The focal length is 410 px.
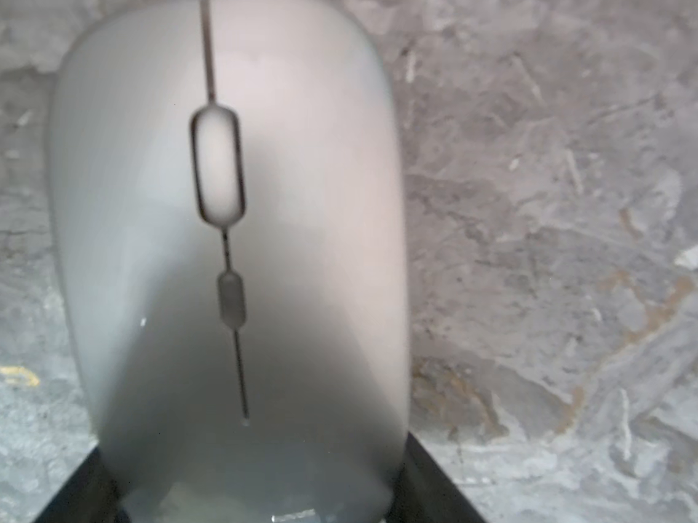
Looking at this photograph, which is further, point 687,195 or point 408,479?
point 687,195

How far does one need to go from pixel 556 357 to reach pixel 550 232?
0.031 meters

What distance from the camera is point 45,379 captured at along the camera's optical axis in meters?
0.087

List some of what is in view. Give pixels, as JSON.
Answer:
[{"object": "white mouse", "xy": [232, 210]}]

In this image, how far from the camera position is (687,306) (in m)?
0.116

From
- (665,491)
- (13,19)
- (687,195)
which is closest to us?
(13,19)

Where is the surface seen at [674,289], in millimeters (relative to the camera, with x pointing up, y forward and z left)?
(-5, 113, -72)

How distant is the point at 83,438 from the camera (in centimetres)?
9.6

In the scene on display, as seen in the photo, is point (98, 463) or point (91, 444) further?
point (91, 444)

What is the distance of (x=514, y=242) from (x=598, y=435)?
6.0 cm

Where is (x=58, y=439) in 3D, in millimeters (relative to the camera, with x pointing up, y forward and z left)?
(-42, 94, 72)

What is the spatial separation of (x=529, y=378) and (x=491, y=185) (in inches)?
1.92

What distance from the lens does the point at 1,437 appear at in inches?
3.57

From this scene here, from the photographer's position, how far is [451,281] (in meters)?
0.100

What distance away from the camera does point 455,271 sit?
0.099 meters

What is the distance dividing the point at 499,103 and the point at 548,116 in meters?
0.010

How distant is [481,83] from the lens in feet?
0.274

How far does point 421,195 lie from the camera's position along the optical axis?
9.0 cm
